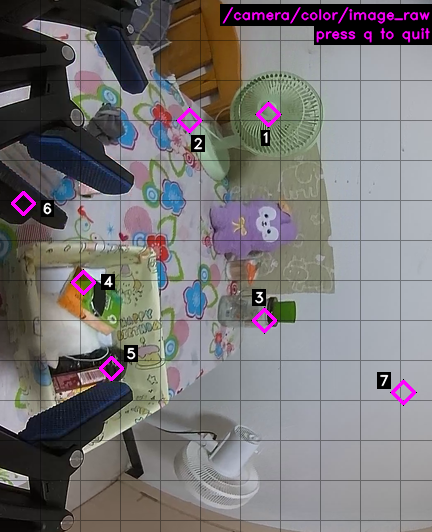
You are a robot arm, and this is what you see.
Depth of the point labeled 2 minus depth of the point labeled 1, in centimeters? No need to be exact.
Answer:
12 centimetres
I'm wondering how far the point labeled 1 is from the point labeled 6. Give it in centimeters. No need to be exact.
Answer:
52 centimetres
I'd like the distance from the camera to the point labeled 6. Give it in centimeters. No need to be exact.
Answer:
8 centimetres
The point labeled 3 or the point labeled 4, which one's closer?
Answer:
The point labeled 4
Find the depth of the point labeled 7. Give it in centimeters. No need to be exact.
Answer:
53 centimetres
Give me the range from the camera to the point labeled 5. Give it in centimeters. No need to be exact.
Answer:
27 centimetres
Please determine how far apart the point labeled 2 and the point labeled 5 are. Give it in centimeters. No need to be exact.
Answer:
59 centimetres
